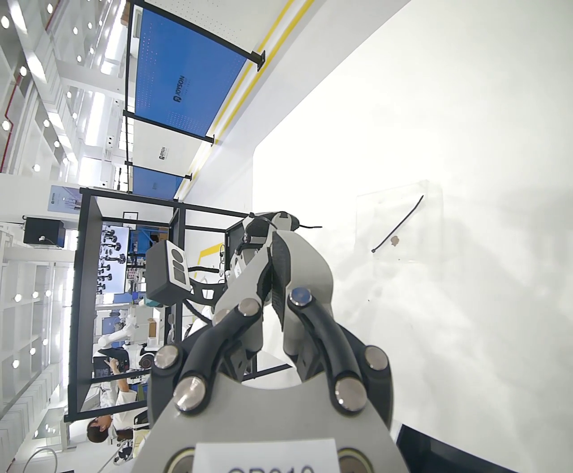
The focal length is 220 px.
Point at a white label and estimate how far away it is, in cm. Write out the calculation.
Position in the image: (301, 455)
Edges: (194, 455), (337, 455)
Span in pixels = 337 - 194 = 143 px
Physical span ≈ 3.3 cm
Depth = focal length × physical span / span in pixels = 220 × 3.3 / 143 = 5.1 cm
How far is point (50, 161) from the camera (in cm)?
363.9
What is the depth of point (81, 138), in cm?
400.8
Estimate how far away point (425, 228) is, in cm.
26.8
